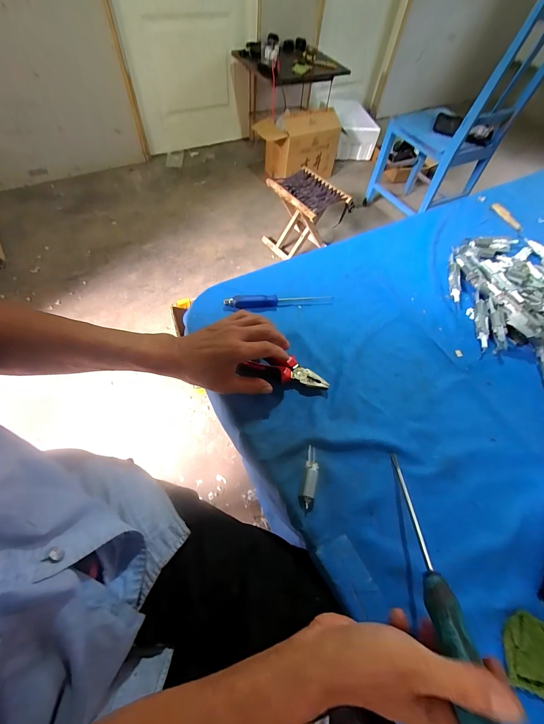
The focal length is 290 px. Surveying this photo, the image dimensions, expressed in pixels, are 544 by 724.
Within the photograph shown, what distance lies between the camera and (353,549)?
321 millimetres

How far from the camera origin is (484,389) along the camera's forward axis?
0.452 metres

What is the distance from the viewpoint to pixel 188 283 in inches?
54.80

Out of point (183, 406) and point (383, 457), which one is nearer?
point (383, 457)

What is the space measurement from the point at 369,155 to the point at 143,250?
165.6cm

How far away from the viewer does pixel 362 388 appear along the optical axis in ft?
1.455

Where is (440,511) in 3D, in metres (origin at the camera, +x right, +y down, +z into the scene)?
(0.211, 0.189, 0.346)

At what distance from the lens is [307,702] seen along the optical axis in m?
0.188

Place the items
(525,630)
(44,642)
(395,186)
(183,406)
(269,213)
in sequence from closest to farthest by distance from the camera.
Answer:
(44,642)
(525,630)
(183,406)
(269,213)
(395,186)

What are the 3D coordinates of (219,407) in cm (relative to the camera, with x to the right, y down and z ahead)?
(-7.8, 7.2, 42.7)

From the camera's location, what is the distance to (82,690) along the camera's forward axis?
25.1 centimetres

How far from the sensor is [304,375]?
0.428m

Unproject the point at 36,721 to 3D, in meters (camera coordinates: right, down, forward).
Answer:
(-0.206, 0.315, 0.227)

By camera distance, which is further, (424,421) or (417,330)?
(417,330)

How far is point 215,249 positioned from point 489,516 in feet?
5.236

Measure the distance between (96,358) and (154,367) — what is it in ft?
0.216

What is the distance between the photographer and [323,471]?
363 mm

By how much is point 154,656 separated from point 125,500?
7.05 inches

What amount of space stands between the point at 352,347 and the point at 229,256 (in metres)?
1.212

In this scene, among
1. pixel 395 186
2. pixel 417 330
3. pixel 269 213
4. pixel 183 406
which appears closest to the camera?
pixel 417 330

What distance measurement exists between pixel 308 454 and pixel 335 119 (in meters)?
1.962

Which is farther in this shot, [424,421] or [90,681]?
[424,421]

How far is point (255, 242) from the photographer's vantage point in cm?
155.4
